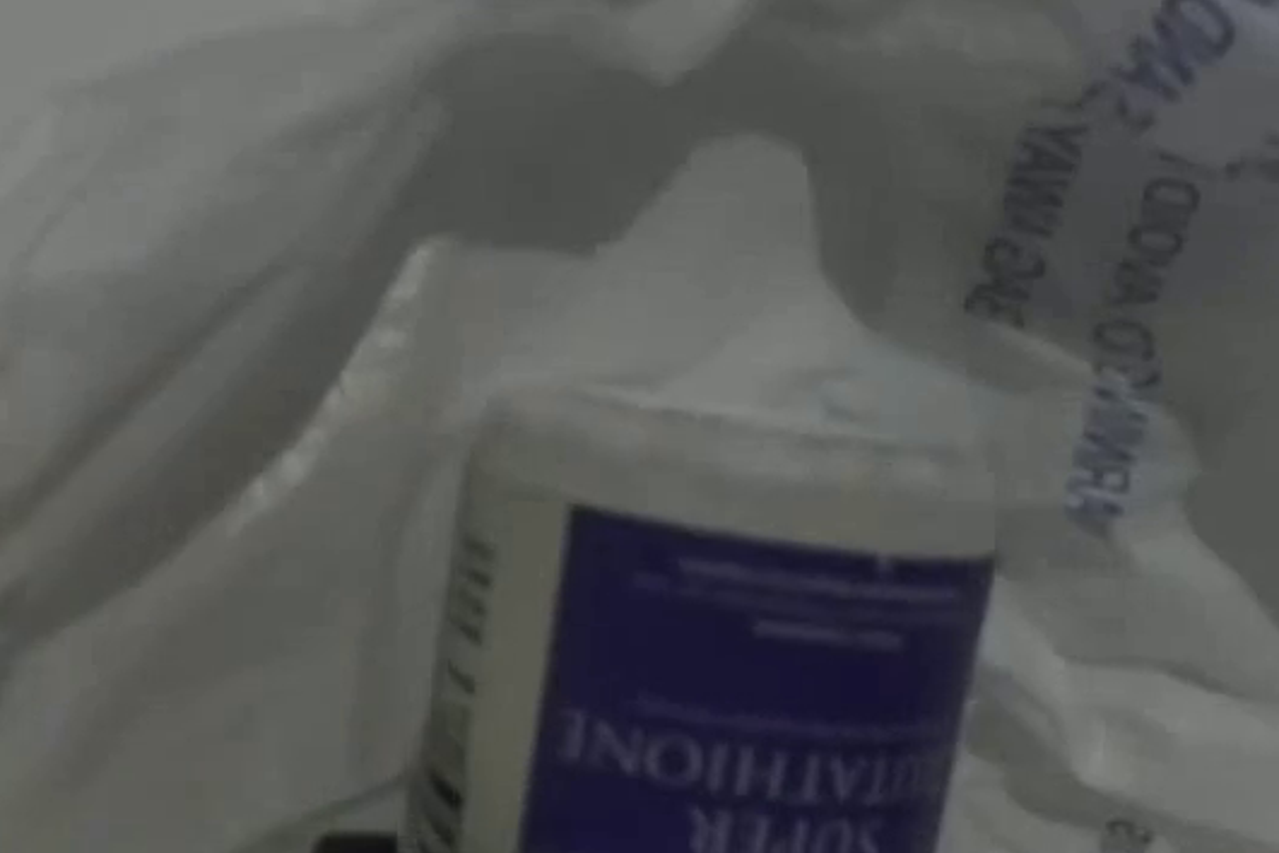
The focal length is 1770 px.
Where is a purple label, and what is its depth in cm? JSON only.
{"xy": [714, 789], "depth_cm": 14.0}
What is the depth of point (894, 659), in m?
0.141
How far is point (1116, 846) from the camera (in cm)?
19.4
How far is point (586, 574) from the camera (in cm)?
14.1
